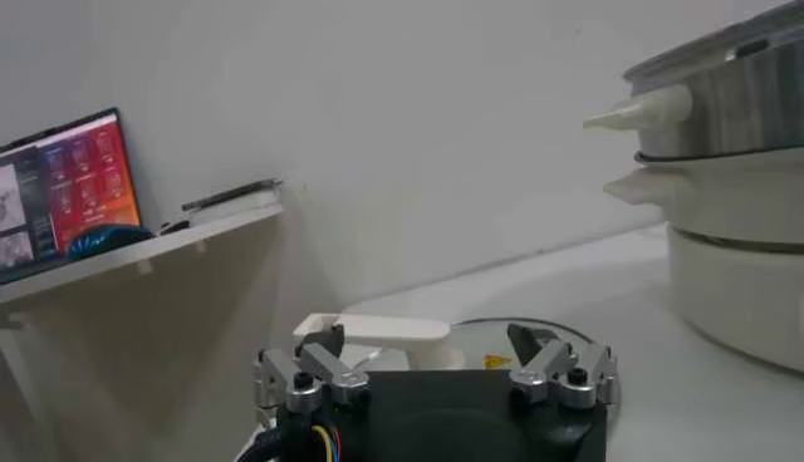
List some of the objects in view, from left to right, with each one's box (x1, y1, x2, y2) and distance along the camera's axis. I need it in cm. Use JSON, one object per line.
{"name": "blue computer mouse", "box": [67, 225, 153, 261], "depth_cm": 49.4}
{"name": "white electric steamer pot", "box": [584, 3, 804, 370], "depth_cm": 24.5}

